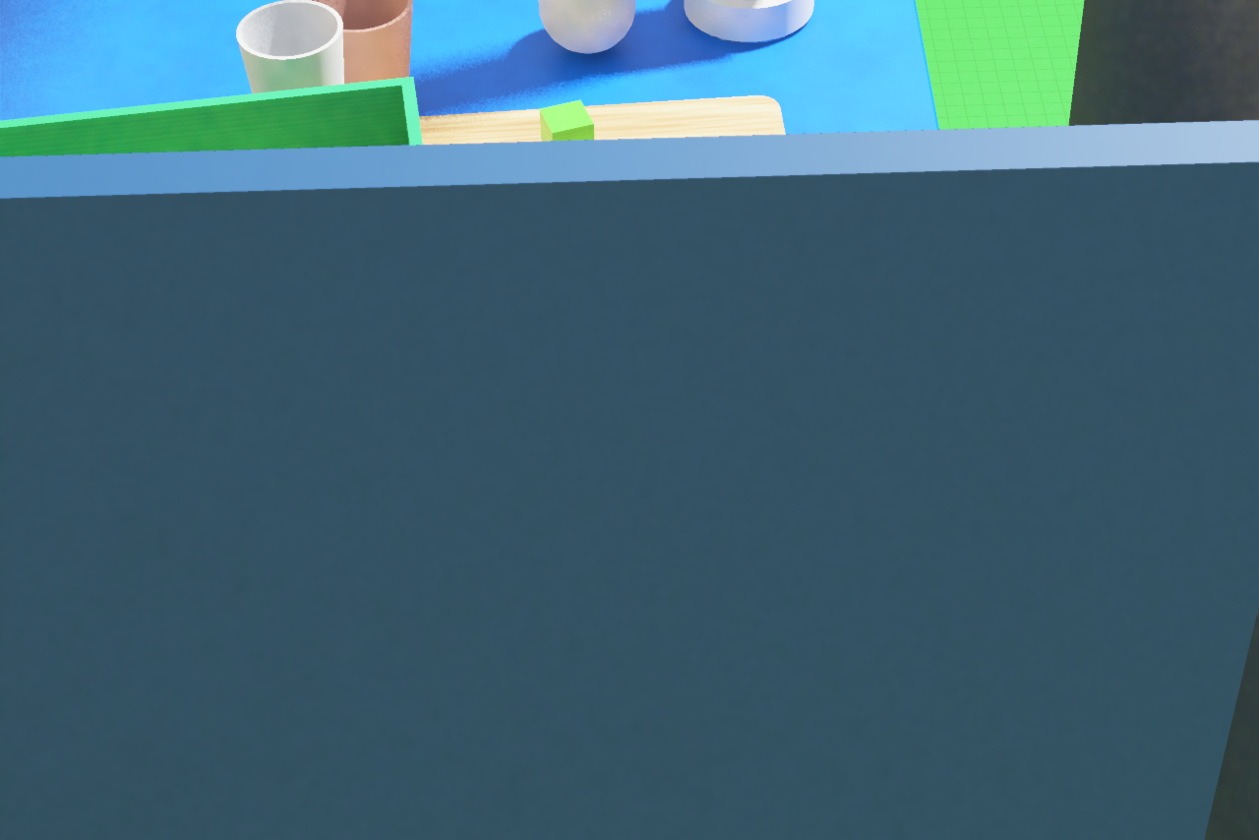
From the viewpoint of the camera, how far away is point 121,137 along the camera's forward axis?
138.2 centimetres

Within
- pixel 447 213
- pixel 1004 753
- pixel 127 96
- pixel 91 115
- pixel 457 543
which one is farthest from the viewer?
pixel 127 96

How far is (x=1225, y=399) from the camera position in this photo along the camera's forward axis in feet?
2.422

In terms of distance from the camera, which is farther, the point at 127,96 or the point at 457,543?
the point at 127,96

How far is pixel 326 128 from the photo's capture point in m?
1.400

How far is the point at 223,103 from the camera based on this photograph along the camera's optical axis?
1.378m

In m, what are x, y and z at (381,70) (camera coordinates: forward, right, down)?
(1.528, -0.162, -0.228)

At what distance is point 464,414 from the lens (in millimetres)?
738

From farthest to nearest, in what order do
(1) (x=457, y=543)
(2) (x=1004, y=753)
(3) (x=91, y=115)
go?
(3) (x=91, y=115)
(2) (x=1004, y=753)
(1) (x=457, y=543)

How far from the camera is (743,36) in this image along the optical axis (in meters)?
1.613

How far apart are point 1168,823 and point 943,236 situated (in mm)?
306

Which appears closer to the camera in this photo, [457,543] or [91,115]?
[457,543]

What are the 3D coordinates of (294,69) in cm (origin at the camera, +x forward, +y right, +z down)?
(142.9, -20.4, -21.4)

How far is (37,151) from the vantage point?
1.381 metres

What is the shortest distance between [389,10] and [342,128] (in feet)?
0.604

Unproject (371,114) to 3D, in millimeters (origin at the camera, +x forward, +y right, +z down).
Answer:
(1398, -154, -182)

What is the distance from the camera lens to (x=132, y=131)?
1381 millimetres

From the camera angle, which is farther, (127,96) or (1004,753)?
(127,96)

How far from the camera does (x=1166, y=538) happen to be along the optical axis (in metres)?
0.781

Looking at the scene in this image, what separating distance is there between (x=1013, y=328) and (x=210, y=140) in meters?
0.782

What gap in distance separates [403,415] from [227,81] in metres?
0.919

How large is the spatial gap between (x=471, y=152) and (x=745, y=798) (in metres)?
0.301

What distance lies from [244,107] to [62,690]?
24.49 inches
